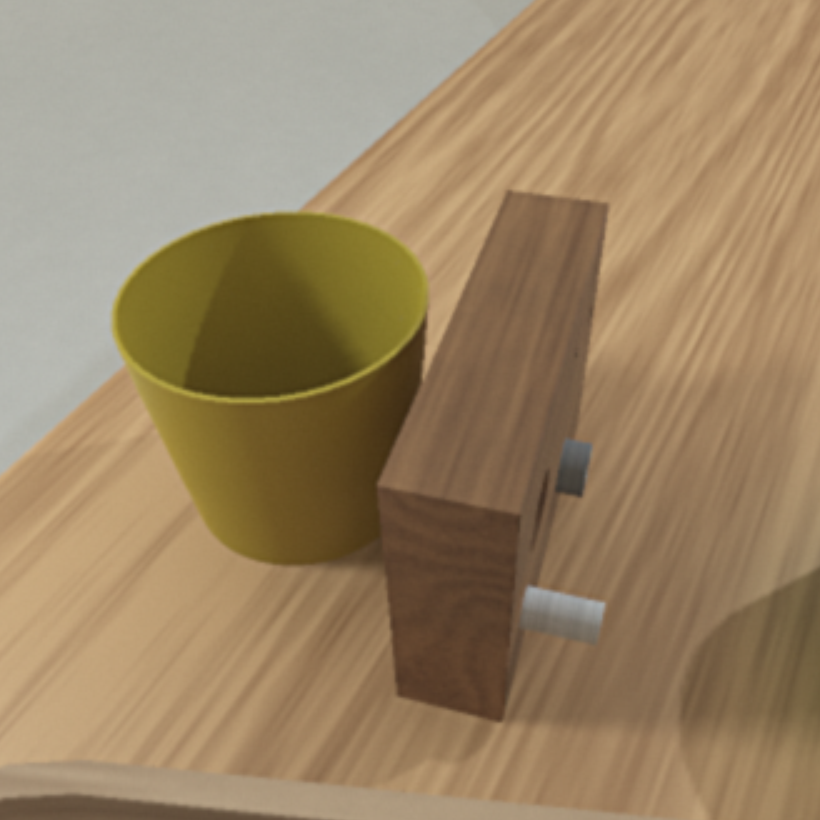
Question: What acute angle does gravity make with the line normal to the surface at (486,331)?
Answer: ~0 deg.

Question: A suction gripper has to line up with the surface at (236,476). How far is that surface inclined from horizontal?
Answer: ~84 deg.

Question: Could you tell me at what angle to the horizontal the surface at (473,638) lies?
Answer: ~90 deg.

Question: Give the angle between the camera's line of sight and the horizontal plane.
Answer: ~43 deg.

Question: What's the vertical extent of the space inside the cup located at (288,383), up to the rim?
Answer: ~7.7 centimetres.

